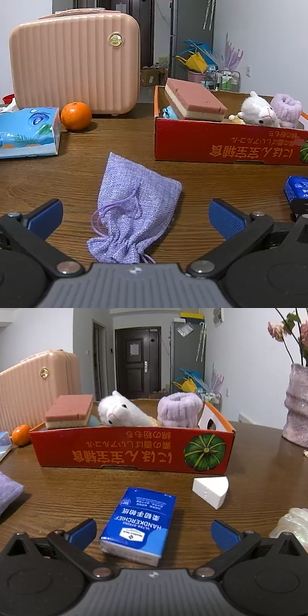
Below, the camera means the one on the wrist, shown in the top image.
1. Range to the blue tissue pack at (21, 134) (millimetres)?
About 315 millimetres
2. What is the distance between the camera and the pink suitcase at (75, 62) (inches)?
About 17.3 inches
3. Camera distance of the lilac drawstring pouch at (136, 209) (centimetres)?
About 21.1 centimetres
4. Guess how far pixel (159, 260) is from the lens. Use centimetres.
About 19.8 centimetres
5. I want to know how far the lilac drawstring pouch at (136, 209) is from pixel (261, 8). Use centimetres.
About 183.6 centimetres
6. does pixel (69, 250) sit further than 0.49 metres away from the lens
No
